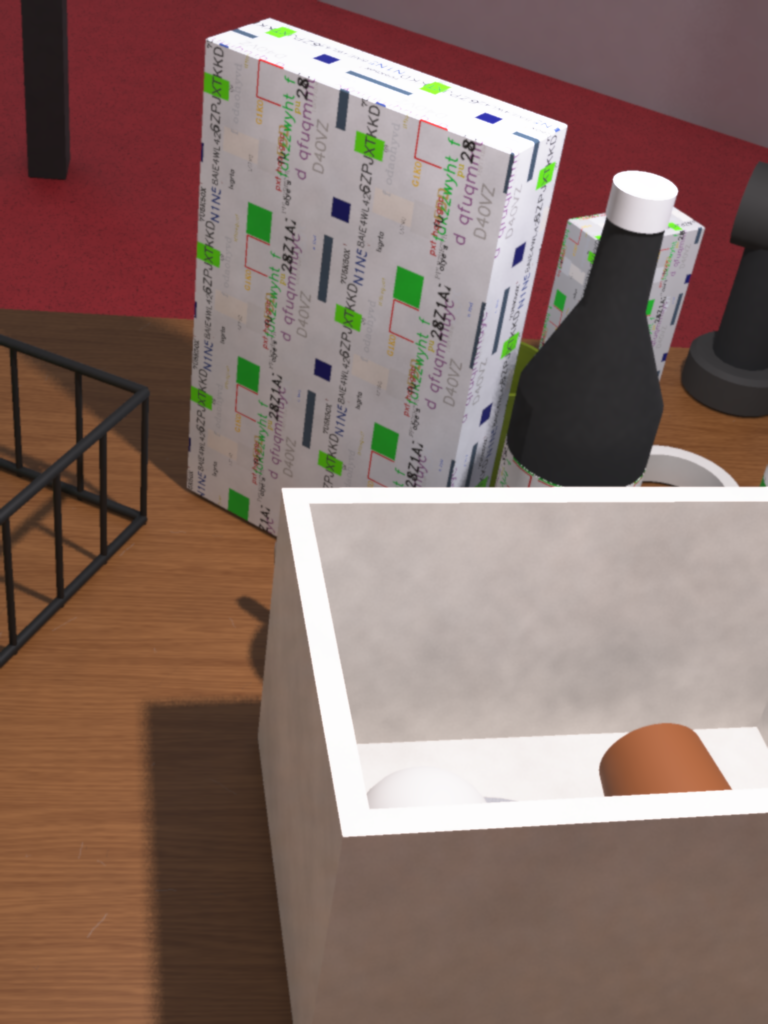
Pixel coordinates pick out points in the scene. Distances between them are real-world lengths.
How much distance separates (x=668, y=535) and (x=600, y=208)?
8.522 feet

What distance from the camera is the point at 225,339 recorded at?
31.42 inches

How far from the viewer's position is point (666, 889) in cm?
51.9

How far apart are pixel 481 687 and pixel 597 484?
0.413 feet

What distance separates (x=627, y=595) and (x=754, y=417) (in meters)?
0.422

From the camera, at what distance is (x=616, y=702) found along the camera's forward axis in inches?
28.95

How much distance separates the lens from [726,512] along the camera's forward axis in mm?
659

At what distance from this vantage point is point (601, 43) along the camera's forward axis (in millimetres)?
3679

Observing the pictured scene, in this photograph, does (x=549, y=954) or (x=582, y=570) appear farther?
(x=582, y=570)

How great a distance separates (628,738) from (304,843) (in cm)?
19.4

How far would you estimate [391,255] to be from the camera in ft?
2.293

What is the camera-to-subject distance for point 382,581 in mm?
649

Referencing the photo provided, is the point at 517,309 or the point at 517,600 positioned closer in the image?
the point at 517,600

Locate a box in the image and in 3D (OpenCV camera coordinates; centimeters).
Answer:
(355, 271), at (-1.5, -13.0, 71.7)

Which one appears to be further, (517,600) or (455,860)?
(517,600)

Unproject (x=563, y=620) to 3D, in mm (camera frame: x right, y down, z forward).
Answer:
(93, 56, 687)

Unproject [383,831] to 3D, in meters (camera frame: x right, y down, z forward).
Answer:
(0.000, 0.113, 0.468)

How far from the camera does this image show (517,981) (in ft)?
1.780
